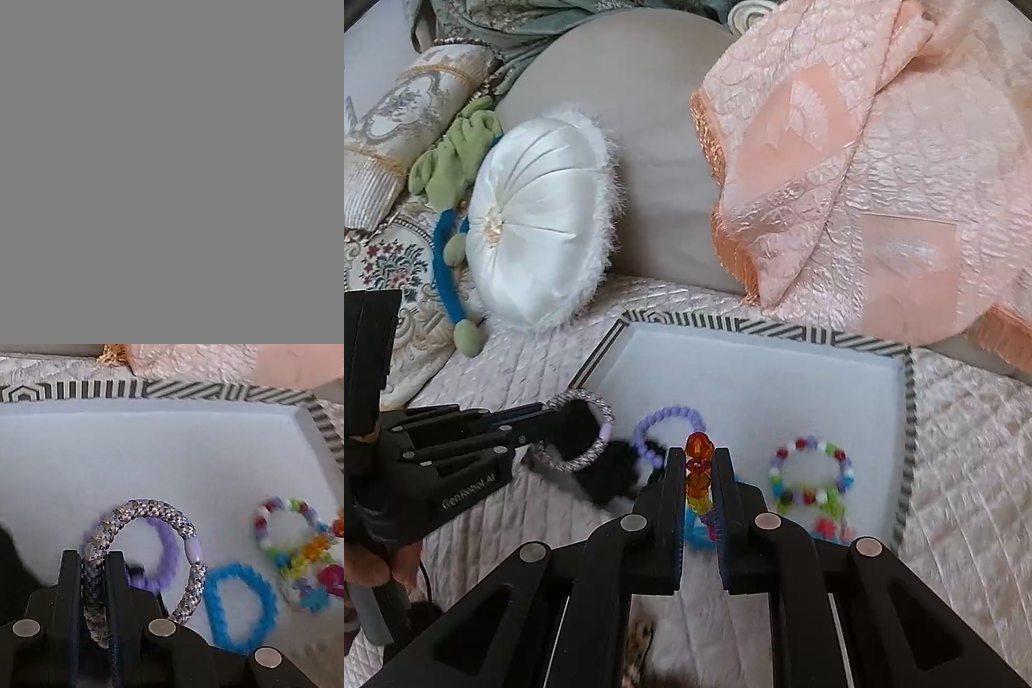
Can you tell how far the striped tray at (325, 430) is from the camera? Measure in cm.
=> 31.4
is point (120, 659) behind point (233, 615) depth-wise
True or false?
=> false
Can you tell if point (258, 344) is more than 43 cm away from the camera? True or false?
=> false
What's the range from the camera to point (87, 666)? Measure in cm.
=> 18.8
I'm checking: point (158, 659) further than 20 cm from the camera? True or false?
=> false
Tell me which of point (176, 469) and point (129, 559) sits nearer to the lens.
=> point (129, 559)
Quick check: how far is the striped tray at (325, 430) from point (176, 469)? Measure in cm.
=> 16.4
